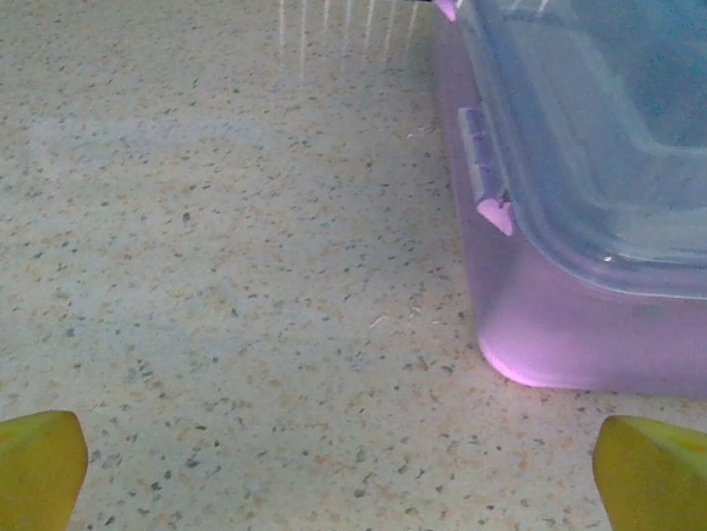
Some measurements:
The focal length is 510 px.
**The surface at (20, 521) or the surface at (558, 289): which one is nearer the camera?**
The surface at (20, 521)

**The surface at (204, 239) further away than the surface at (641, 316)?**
Yep

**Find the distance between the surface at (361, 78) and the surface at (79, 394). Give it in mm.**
Roughly 240 millimeters

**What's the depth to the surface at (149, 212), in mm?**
Roughly 227 millimeters

